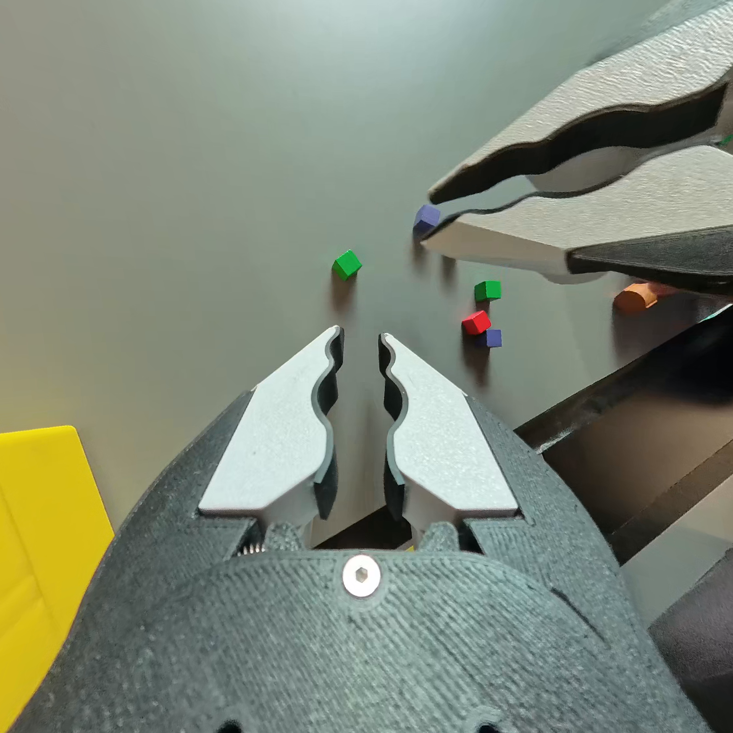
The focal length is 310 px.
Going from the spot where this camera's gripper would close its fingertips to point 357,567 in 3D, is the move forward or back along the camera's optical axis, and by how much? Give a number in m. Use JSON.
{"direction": "back", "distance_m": 0.101}

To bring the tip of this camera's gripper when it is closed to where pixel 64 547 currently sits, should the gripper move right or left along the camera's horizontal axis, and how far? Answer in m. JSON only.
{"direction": "left", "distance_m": 0.097}

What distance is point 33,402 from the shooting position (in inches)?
4.92

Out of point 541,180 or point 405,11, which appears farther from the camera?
point 405,11

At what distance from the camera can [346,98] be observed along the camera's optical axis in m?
0.165

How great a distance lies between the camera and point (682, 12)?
91 mm

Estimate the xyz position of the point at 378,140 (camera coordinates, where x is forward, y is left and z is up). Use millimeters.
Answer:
(170, -7, 125)

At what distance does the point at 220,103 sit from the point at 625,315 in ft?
0.921

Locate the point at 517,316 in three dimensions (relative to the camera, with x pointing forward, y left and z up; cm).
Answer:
(19.4, -9.6, 3.2)

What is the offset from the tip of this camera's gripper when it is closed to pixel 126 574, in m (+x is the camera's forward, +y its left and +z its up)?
(-0.099, 0.042, -0.051)

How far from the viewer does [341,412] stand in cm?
16.2

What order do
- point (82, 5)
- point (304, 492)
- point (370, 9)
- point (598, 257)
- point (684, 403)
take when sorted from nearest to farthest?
1. point (304, 492)
2. point (598, 257)
3. point (82, 5)
4. point (370, 9)
5. point (684, 403)

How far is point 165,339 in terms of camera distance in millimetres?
139

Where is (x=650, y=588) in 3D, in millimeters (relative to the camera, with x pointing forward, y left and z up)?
(221, -204, -160)

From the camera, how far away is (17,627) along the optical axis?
75 millimetres

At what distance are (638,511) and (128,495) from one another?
31.4 cm

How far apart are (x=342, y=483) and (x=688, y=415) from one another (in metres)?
0.273

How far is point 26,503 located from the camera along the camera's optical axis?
90mm

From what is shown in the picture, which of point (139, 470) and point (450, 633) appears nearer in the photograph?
point (450, 633)

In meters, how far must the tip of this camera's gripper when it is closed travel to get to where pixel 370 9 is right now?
0.183

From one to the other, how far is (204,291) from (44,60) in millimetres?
110

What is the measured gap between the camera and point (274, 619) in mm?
45

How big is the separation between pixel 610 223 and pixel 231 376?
15.6 centimetres

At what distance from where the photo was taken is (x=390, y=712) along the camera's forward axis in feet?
0.124

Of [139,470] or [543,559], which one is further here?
[139,470]

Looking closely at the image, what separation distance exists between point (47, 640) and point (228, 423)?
0.242ft

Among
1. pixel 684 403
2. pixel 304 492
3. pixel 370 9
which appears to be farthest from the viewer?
pixel 684 403
